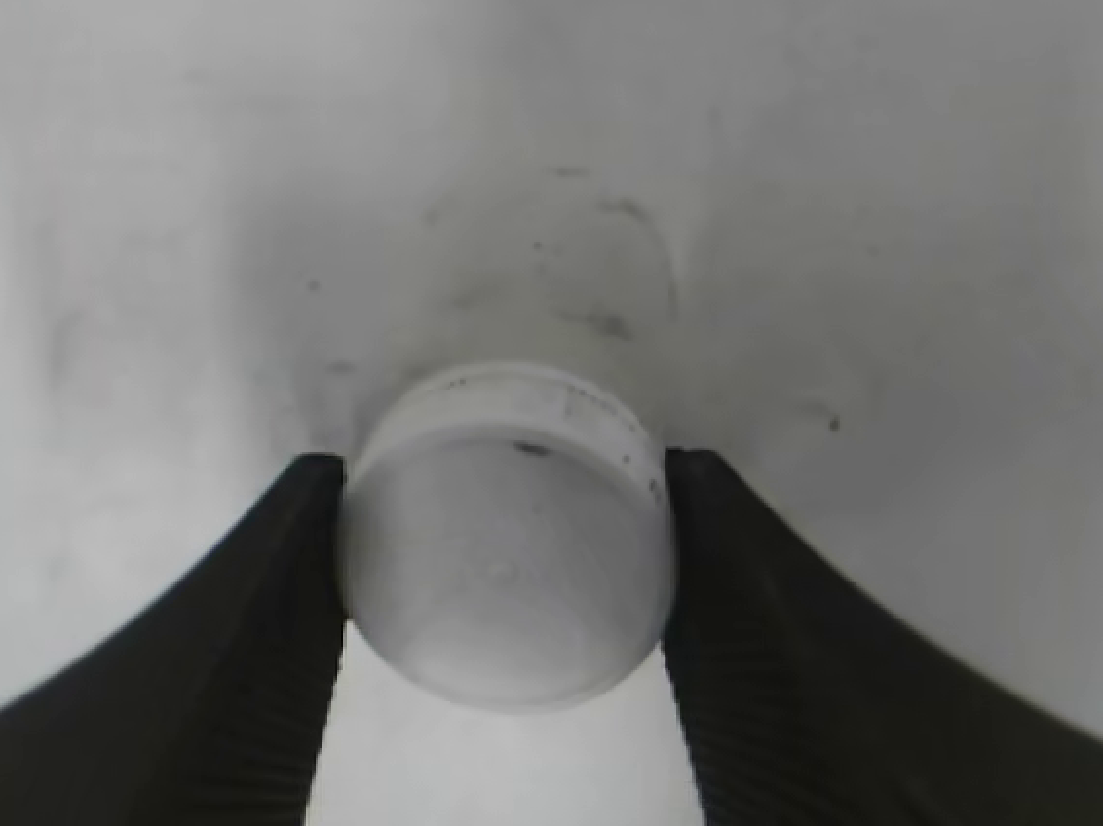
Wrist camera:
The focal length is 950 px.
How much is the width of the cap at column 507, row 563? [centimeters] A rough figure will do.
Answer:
4 centimeters or so.
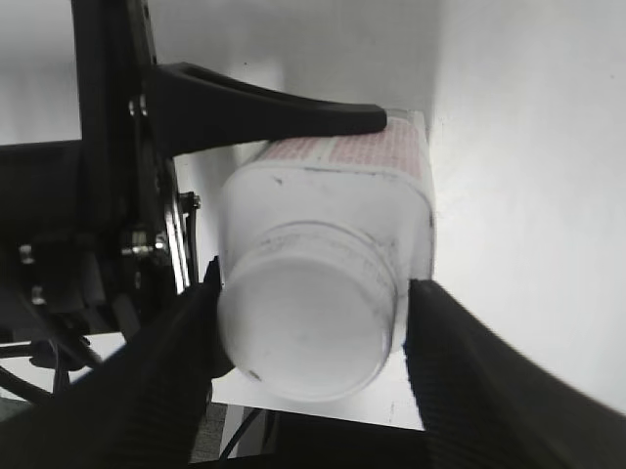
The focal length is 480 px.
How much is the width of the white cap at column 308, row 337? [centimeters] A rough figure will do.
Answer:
3 centimeters or so.
